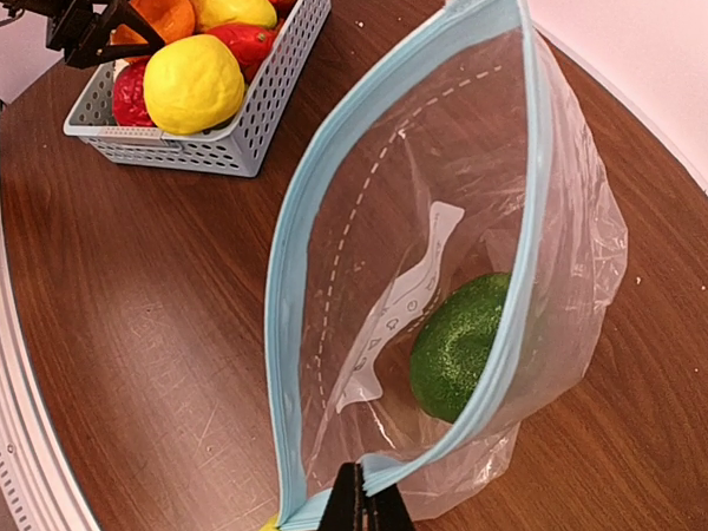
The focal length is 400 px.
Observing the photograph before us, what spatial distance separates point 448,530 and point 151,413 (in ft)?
0.858

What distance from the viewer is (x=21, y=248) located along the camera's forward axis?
0.370m

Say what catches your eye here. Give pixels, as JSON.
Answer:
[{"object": "green round fruit", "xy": [457, 347]}, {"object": "clear zip-top bag", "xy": [369, 223]}]

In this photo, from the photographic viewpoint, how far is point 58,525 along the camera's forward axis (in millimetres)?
266

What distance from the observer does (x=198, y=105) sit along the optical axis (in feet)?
0.803

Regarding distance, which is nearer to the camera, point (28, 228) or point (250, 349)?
point (250, 349)

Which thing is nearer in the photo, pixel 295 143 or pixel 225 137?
pixel 225 137

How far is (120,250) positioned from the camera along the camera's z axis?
1.158 ft

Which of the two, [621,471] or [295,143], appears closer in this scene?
[621,471]

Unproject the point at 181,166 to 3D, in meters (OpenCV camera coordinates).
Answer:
(-0.172, -0.098, 0.365)

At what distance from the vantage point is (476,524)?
0.826ft

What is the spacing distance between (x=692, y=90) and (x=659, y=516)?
1.370ft

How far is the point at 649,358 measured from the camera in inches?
10.87

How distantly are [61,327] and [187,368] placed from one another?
0.163 m

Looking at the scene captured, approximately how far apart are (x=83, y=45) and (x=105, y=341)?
10.21 inches

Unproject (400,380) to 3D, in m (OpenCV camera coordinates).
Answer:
(0.035, 0.088, 0.296)

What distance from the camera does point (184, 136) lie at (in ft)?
0.908

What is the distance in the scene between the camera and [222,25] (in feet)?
0.955
